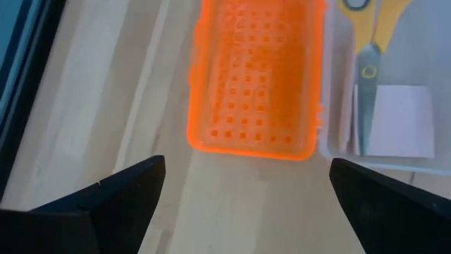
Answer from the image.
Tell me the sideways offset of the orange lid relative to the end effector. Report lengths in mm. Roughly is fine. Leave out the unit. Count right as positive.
+24
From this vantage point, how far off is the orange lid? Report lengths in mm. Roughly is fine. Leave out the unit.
274
